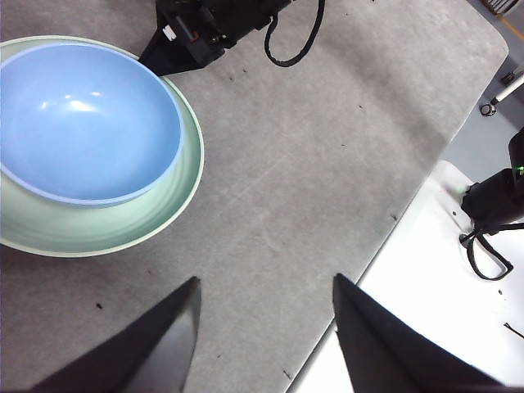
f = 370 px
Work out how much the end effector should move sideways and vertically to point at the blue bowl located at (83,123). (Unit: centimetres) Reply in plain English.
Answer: The planar move that aligns the end effector with the blue bowl located at (83,123) is 14.8 cm to the left and 2.2 cm up.
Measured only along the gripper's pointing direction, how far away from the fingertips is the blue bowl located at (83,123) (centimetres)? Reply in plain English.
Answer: In the gripper's forward direction, the gap from the tips to the blue bowl located at (83,123) measures 19.4 cm.
